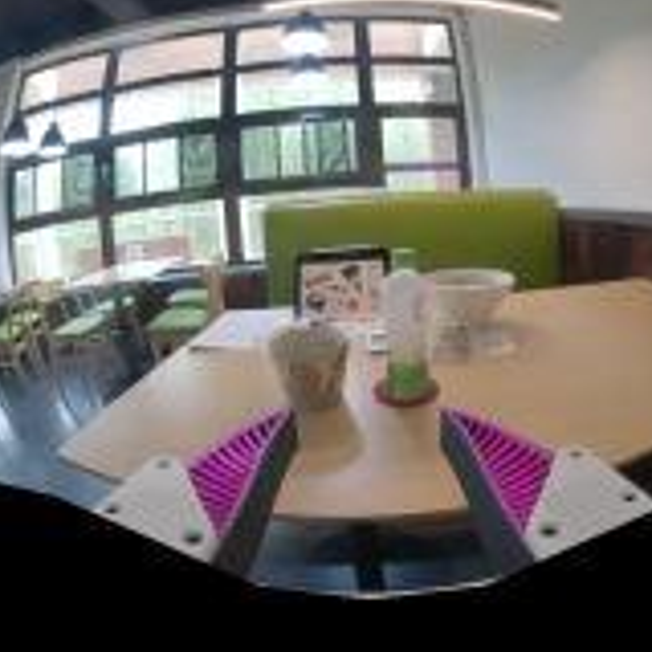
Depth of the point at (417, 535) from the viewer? 104.8 cm
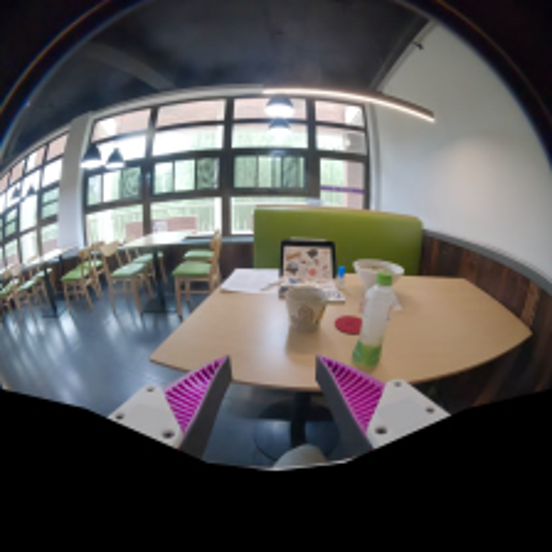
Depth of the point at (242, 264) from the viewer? 318.2 cm
